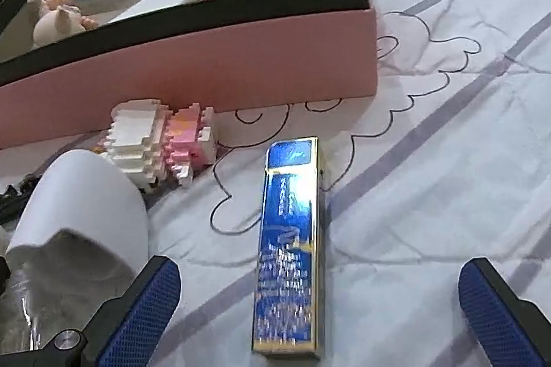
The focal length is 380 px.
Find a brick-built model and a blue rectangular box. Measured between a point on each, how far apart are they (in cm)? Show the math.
Brick-built model: at (161, 142), depth ≈ 14.7 cm
Blue rectangular box: at (291, 242), depth ≈ 11.8 cm
Difference across the image ≈ 6.5 cm
Depth difference = 14.7 − 11.8 = 2.9 cm
Distance = √(difference across the image² + depth difference²) = √(6.5² + 2.9²) = 7.1 cm
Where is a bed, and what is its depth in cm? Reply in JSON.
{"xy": [446, 119], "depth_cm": 15.6}
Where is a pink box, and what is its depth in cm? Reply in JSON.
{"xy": [176, 65], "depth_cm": 15.1}
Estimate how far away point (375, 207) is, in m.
0.136
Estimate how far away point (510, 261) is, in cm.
11.6
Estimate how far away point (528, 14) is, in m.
0.198
